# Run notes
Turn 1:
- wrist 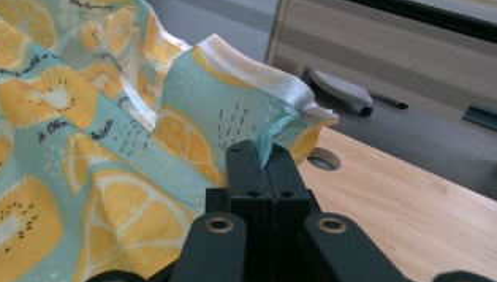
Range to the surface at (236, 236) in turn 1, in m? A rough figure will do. 0.07
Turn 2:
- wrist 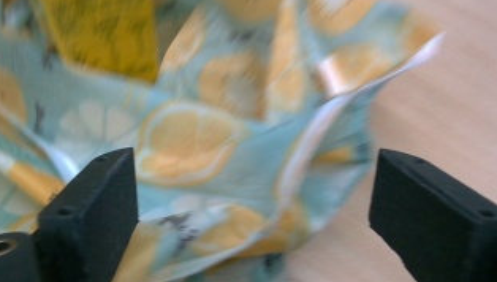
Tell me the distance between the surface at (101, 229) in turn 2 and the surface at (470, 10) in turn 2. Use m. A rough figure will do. 0.36
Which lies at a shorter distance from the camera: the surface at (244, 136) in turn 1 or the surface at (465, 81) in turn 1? surface at (244, 136) in turn 1
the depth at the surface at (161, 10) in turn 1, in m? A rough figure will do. 1.67
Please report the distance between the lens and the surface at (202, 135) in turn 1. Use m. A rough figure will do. 0.16
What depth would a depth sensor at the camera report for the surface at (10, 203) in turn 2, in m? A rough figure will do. 0.17
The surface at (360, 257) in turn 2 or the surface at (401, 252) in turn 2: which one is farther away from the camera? surface at (360, 257) in turn 2
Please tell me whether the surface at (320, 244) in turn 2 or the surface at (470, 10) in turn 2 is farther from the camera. surface at (470, 10) in turn 2
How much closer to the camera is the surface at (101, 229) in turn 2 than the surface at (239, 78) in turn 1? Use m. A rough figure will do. 0.07
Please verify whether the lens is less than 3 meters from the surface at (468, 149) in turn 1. yes
